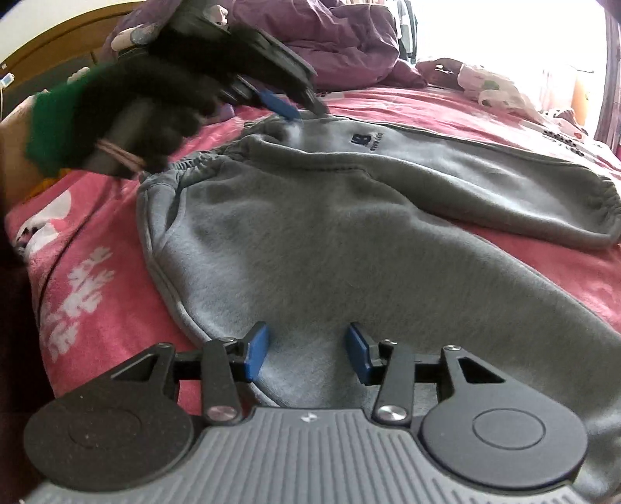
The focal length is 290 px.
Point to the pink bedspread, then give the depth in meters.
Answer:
(78, 279), 0.189 meters

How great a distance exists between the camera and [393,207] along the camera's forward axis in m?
0.186

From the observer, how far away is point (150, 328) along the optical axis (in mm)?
156

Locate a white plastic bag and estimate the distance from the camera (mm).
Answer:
(489, 87), 513 mm

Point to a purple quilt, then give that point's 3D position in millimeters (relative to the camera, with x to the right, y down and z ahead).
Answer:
(342,35), at (90, -585, 568)

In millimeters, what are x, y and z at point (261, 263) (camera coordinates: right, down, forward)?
(-29, 1, 183)

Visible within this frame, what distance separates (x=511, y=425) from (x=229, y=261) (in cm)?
17.6

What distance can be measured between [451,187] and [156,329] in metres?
0.226

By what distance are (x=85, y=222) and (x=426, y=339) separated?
0.347 m

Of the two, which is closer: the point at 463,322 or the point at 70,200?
the point at 463,322

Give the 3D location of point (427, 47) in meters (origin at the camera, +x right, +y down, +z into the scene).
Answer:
(1.290, -2.308, 2.260)

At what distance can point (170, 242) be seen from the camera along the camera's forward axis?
18.9 centimetres

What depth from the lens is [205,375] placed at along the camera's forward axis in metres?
0.072

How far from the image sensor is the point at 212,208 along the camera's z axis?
0.731 feet

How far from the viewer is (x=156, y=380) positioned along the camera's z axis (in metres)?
0.064

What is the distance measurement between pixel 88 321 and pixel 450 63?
99.1cm

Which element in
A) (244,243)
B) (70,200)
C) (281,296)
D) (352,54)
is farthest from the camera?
(352,54)

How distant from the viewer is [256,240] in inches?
7.73

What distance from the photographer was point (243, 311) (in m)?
0.159

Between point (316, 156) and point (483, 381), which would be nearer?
point (483, 381)
